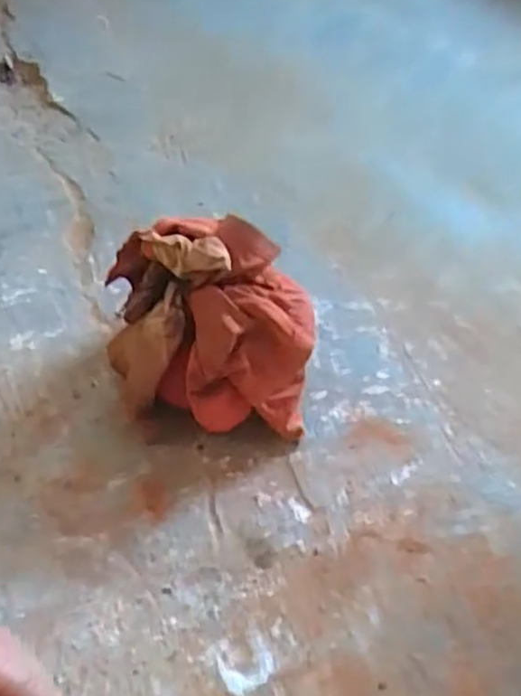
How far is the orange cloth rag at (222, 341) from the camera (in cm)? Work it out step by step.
Edges: (210, 218), (210, 432)
Actual size ≈ 17.9 cm
Size in the image = 432 − 218 = 214 px
Focal length ≈ 700 px
Depth = focal length × actual size / size in the image = 700 × 17.9 / 214 = 58.6 cm
